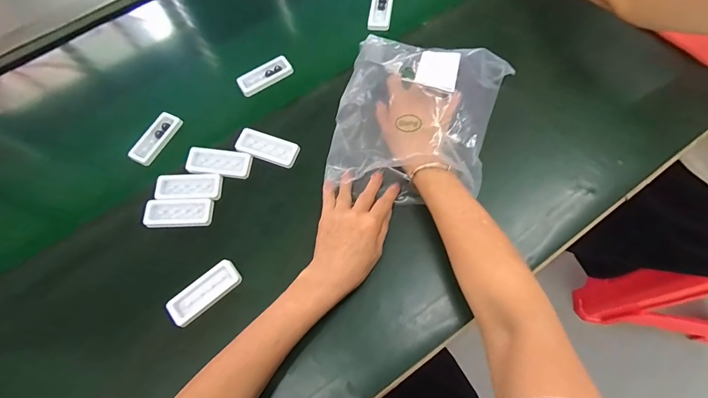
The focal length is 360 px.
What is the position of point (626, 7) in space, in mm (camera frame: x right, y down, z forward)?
(356, -250, 452)

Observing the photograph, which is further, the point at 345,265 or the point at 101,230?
the point at 101,230

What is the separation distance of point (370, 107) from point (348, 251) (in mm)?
195

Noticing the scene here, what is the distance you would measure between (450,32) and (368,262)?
0.423 metres

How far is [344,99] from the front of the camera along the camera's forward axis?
493mm

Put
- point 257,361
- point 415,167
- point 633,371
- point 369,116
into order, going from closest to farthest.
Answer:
point 257,361
point 415,167
point 369,116
point 633,371

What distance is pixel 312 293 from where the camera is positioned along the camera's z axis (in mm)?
373

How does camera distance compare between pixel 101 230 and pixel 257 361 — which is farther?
pixel 101 230

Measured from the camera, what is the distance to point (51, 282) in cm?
48.6

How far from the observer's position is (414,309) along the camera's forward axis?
1.335ft

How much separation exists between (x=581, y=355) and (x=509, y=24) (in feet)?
3.489

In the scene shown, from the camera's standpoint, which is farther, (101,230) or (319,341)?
(101,230)

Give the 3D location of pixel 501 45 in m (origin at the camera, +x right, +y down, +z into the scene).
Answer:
(0.247, -0.256, 0.586)

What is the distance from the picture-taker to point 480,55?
0.484 m

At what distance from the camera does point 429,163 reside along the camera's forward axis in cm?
42.4

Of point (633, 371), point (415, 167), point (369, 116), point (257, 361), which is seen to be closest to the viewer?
point (257, 361)

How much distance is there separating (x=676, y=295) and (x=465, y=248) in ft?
2.883

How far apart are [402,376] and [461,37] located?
1.712 feet

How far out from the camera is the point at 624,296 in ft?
3.140

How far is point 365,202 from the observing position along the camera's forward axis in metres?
0.447

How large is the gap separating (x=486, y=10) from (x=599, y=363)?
112.1 centimetres

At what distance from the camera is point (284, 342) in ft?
1.173

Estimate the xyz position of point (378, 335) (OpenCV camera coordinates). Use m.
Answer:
(0.029, 0.156, 0.401)
